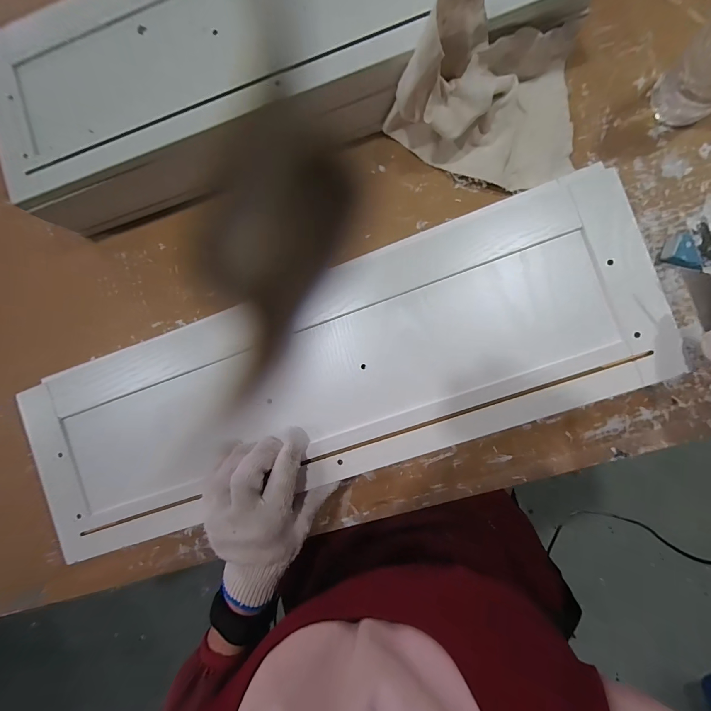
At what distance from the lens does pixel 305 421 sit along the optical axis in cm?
30.3

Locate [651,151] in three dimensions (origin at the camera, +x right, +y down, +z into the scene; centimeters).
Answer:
(31.0, -21.4, 35.8)

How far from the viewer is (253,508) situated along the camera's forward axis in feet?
0.869

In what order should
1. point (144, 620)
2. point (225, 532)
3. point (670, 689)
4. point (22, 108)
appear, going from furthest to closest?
point (144, 620)
point (670, 689)
point (22, 108)
point (225, 532)

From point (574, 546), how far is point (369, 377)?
1295 mm

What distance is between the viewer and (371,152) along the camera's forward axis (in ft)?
1.263

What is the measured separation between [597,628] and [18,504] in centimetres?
160.4

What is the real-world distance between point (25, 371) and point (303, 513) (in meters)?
0.688

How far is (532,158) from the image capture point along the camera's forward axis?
364 millimetres

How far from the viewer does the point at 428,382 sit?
297 mm

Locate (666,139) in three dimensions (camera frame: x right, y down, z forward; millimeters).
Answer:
(325, -225, 357)

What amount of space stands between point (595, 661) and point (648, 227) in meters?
1.395

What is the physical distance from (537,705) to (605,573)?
1.348 m

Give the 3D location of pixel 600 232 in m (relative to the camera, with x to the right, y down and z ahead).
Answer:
(0.201, -0.100, 0.277)

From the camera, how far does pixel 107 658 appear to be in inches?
54.81

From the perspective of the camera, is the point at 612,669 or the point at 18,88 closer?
the point at 18,88

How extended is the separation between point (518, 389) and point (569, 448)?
0.139 m

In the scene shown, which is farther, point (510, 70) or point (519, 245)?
point (510, 70)

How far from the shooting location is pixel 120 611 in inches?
55.54

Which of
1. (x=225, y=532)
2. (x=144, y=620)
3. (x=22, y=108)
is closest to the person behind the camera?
(x=225, y=532)

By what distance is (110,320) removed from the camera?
833mm

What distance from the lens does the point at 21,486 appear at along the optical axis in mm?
542

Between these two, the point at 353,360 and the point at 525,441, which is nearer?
the point at 353,360
